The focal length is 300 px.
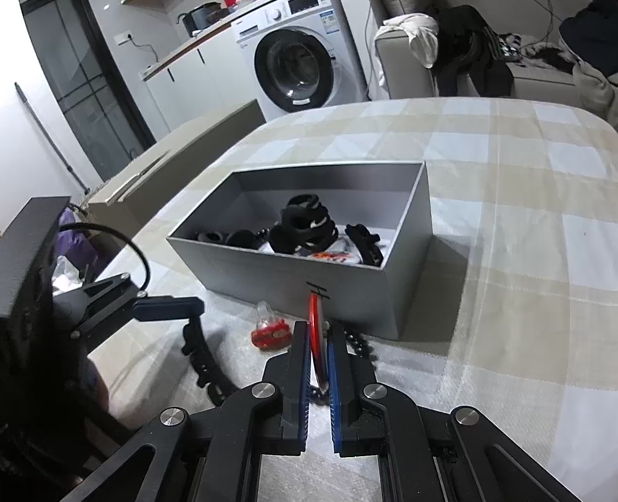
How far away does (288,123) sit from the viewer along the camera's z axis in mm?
555

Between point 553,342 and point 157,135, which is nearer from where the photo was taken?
point 553,342

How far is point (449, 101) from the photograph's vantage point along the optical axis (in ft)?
1.33

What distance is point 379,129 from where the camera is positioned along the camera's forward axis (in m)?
0.39

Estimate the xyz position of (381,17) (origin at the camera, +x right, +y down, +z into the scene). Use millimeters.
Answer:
(307, -1027, 975)

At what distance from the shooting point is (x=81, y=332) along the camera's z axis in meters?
0.15

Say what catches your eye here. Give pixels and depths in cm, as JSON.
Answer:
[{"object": "tall grey rectangular cardboard box", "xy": [311, 267], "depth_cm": 14.7}, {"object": "pale checked tablecloth", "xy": [552, 257], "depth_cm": 15.8}]

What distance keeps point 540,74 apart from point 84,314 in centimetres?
125.8

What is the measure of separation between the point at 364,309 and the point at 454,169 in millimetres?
199

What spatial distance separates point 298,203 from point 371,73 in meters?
1.25

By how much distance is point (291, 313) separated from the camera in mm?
200

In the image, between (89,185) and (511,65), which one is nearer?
(511,65)

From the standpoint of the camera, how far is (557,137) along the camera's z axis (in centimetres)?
25.0

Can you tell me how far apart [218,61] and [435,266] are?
1856 millimetres

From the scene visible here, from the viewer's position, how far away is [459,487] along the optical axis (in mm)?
44

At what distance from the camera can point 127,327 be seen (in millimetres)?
261

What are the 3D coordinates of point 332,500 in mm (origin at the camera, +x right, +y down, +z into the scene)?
(10, 123, 108)

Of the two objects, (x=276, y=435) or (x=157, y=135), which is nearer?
(x=276, y=435)
